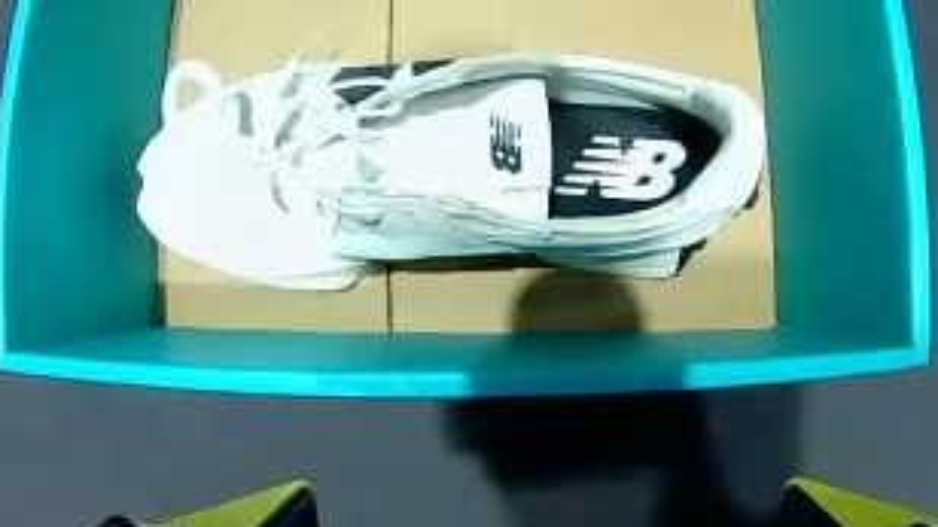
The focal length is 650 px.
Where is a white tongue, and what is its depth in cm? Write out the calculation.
Position in the image: (470, 141)
Endpoints: (376, 147), (549, 147)
Apparent size = 549 - 376 = 173 px
Actual size ~ 6.7 cm
Depth = focal length * actual size / apparent size = 650 * 6.7 / 173 = 25.2 cm
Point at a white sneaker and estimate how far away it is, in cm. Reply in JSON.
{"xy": [303, 172], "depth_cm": 23.8}
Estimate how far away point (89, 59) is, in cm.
25.0
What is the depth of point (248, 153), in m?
0.259
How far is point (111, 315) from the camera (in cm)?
27.7
